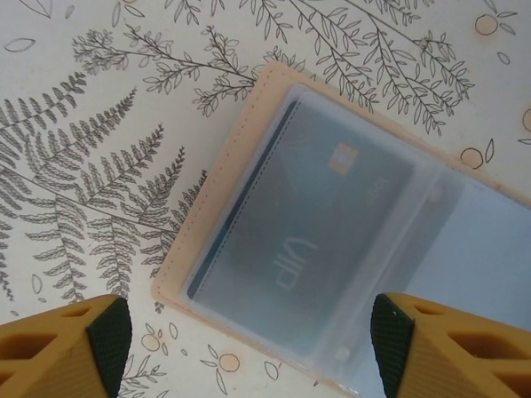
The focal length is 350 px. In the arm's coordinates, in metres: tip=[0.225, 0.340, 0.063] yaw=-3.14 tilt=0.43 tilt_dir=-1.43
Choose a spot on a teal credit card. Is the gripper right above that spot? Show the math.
Teal credit card: at (322, 188)
Spot straight below the gripper: (258, 265)
Error right in the image ≈ 0.026 m
Error up in the image ≈ 0.030 m
Image right, in the arm's axes = (cos(yaw), sin(yaw)) = (cos(-3.14), sin(-3.14)) = (-1.000, -0.002)
Image up, in the arm's axes = (-sin(yaw), cos(yaw)) = (0.002, -1.000)
Move = error right * image right + error up * image up = 0.026 * (-1.000, -0.002) + 0.030 * (0.002, -1.000) = (-0.026, -0.030) m
Target = tip + move = (0.225, 0.340) + (-0.026, -0.030) = (0.199, 0.310) m
Distance to move = sqrt((-0.026)^2 + (-0.030)^2) = 0.040 m
Lined up (within 0.02 m)? 0.040 >= 0.02, so no
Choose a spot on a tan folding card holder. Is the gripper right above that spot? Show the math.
Tan folding card holder: at (419, 225)
Spot straight below the gripper: (258, 265)
Error right in the image ≈ 0.065 m
Error up in the image ≈ 0.016 m
Image right, in the arm's axes = (cos(yaw), sin(yaw)) = (cos(-3.14), sin(-3.14)) = (-1.000, -0.002)
Image up, in the arm's axes = (-sin(yaw), cos(yaw)) = (0.002, -1.000)
Move = error right * image right + error up * image up = 0.065 * (-1.000, -0.002) + 0.016 * (0.002, -1.000) = (-0.065, -0.016) m
Target = tip + move = (0.225, 0.340) + (-0.065, -0.016) = (0.160, 0.324) m
Distance to move = sqrt((-0.065)^2 + (-0.016)^2) = 0.067 m
Lined up (within 0.02 m)? 0.067 >= 0.02, so no
